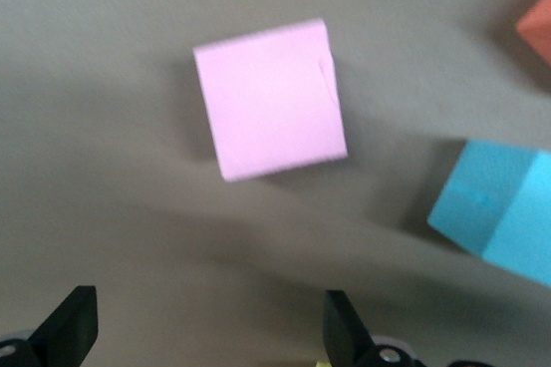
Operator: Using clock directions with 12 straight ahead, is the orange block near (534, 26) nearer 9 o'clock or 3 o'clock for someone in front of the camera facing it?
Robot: 9 o'clock
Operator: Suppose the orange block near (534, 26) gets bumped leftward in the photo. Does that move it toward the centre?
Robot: yes
